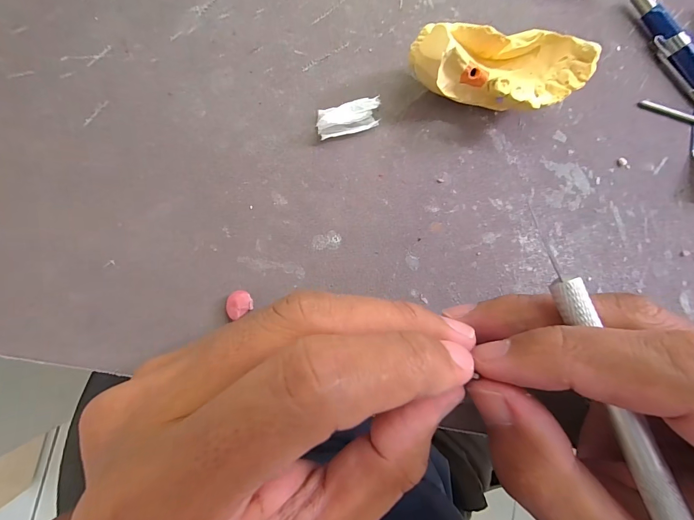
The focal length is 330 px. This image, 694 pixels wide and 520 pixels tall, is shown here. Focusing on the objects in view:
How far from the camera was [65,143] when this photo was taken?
5.16 inches

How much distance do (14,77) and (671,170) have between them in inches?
11.25

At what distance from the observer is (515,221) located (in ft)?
0.486

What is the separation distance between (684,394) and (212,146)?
15.9 cm

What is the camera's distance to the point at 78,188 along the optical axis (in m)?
0.130

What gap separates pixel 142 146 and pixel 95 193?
0.025 meters

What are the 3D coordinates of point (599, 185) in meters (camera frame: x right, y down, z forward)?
(0.115, -0.034, 0.153)

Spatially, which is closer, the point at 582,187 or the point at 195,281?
the point at 195,281

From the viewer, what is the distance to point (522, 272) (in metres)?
0.147

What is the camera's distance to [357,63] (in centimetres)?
14.7

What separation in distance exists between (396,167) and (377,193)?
0.014 metres

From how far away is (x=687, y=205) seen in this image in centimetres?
15.6

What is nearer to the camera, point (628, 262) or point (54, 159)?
point (54, 159)

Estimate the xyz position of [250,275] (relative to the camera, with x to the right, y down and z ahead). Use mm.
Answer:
(-39, 6, 135)

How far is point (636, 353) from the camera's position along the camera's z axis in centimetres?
7.2

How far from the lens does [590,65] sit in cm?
12.5

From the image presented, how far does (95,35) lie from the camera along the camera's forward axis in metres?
0.136

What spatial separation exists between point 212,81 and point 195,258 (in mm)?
74

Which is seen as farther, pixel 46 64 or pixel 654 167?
pixel 654 167

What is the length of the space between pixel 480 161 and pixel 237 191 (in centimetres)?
10.6

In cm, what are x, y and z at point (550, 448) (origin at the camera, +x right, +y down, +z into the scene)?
(5.1, 4.7, 8.4)
